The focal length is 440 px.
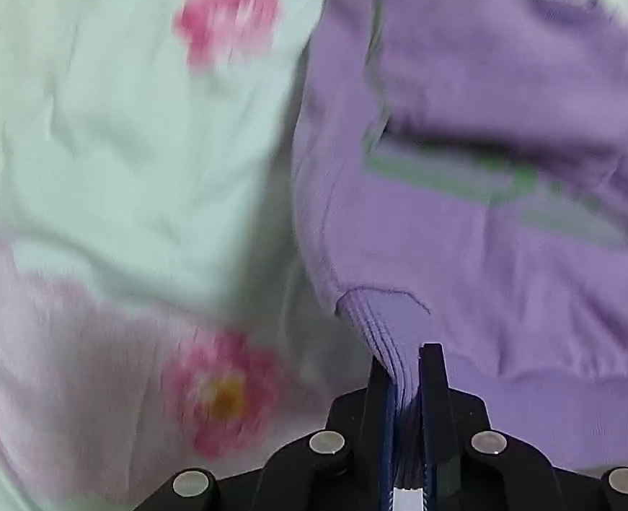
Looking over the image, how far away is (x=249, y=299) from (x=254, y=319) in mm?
12

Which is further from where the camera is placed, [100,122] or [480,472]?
[100,122]

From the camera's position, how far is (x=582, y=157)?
0.900 ft

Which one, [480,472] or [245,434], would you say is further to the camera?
[245,434]

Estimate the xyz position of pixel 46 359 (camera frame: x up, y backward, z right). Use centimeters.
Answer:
(-6.0, -22.5, -16.3)

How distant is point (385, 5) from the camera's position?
246 mm

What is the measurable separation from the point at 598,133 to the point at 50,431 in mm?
408

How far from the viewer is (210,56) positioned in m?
0.24

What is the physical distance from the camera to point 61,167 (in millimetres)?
235

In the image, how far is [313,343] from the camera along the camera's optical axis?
0.26 meters

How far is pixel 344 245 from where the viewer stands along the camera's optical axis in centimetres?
20.5

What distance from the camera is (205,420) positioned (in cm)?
24.4

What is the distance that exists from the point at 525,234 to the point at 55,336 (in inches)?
11.99

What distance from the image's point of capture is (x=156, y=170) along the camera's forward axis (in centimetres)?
24.1

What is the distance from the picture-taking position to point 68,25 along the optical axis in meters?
0.25

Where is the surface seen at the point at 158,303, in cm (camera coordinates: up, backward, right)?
(-2.8, -25.4, -9.4)

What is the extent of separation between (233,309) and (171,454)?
3.73 inches

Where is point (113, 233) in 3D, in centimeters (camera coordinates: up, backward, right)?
(1.2, -23.8, -11.7)

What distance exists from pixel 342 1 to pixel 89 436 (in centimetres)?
30.4

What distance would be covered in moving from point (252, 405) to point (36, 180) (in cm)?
19.0

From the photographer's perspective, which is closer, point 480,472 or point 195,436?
point 480,472
